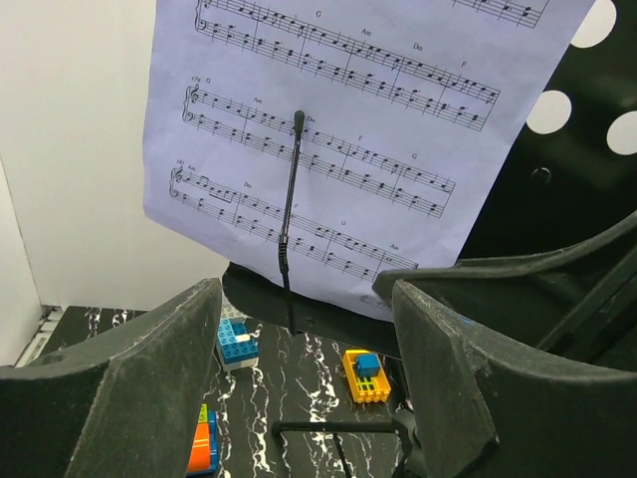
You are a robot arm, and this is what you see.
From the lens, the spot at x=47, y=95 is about 0.578 m away.
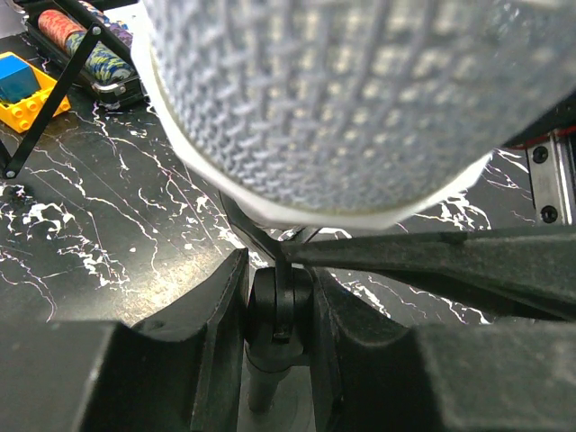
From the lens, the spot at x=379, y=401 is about 0.051 m away.
